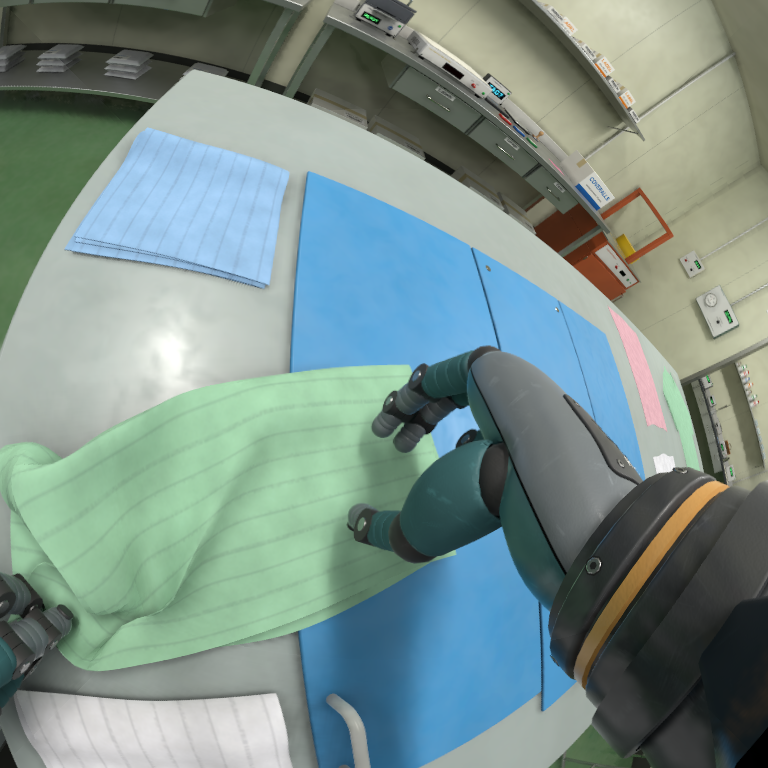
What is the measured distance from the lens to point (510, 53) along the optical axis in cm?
132.6

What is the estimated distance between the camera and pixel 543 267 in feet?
1.900

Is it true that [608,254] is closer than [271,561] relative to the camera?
No

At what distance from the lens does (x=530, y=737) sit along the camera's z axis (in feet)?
0.647

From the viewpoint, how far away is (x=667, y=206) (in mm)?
2307

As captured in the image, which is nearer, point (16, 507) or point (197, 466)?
point (16, 507)

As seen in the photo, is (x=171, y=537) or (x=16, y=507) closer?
(x=16, y=507)

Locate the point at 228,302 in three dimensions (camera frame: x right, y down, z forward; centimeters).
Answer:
(-10.2, -5.4, 21.1)

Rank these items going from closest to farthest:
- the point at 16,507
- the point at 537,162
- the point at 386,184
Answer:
1. the point at 16,507
2. the point at 386,184
3. the point at 537,162

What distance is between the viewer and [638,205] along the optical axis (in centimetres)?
236.9

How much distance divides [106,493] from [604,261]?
309.6 centimetres

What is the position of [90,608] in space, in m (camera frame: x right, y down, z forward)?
(-0.124, 0.095, 0.089)

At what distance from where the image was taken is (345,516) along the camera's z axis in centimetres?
19.7

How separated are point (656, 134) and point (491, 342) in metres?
3.058

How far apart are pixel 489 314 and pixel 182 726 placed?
0.436 metres

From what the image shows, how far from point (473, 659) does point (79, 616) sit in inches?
10.14

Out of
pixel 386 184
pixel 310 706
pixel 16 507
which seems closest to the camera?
pixel 16 507

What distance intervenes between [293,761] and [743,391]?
6675 millimetres

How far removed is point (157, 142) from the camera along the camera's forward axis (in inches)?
7.84

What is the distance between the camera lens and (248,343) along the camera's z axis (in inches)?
8.26

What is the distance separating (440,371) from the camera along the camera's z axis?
0.525 ft

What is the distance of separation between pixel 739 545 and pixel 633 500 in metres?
0.029

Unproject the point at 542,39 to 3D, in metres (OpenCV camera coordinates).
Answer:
(0.937, -2.037, 1.195)
